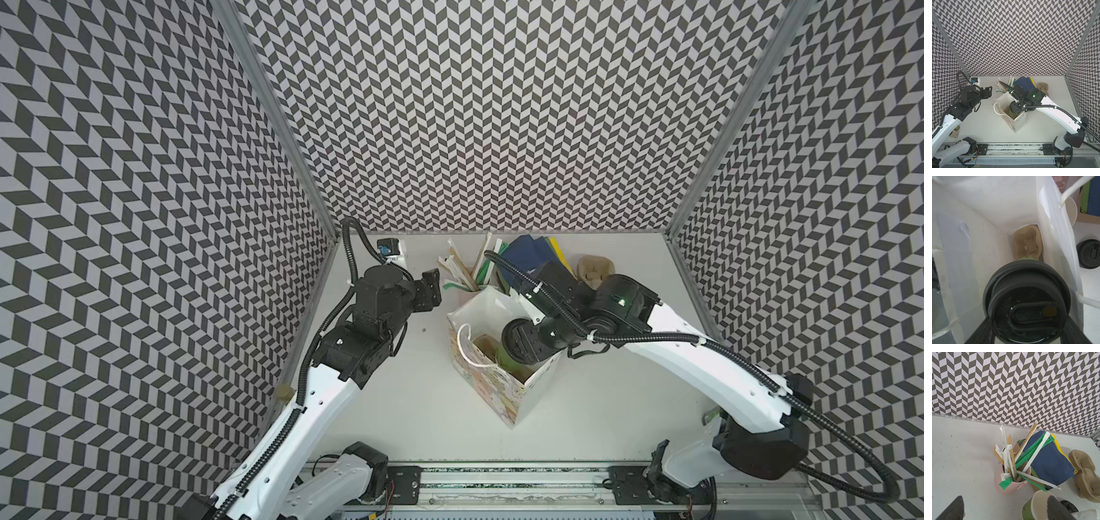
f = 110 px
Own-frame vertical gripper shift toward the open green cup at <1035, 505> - down
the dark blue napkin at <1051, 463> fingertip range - 39.2 cm
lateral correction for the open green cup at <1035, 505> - right 10.1 cm
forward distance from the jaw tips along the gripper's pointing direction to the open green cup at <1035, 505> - 14.5 cm
